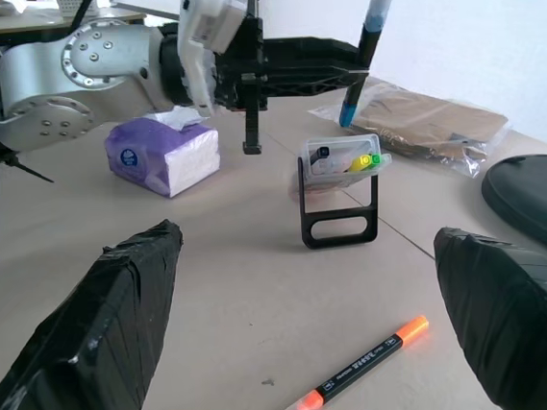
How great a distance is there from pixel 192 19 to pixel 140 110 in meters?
0.100

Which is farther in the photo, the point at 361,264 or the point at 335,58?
the point at 361,264

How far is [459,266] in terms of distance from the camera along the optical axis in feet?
0.290

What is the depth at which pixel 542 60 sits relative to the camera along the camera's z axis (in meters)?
0.653

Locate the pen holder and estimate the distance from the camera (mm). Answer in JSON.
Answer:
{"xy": [339, 167], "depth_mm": 329}

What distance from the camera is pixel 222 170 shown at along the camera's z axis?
0.485m

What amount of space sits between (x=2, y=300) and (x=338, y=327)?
27.8 cm

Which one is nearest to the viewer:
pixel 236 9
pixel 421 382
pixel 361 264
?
pixel 236 9

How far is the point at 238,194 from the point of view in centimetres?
43.9

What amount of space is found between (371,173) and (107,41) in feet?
0.751

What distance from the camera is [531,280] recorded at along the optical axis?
0.067m

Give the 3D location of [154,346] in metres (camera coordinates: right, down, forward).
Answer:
(-0.026, 0.030, 0.080)

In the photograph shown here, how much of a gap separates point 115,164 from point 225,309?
26.3cm

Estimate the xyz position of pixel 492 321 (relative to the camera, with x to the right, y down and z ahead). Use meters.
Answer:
(0.043, 0.023, 0.074)

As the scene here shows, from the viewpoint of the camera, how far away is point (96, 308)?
0.202 ft

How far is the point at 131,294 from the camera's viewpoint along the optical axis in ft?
0.228

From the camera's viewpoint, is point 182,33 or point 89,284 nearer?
point 89,284

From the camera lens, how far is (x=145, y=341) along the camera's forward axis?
75 millimetres
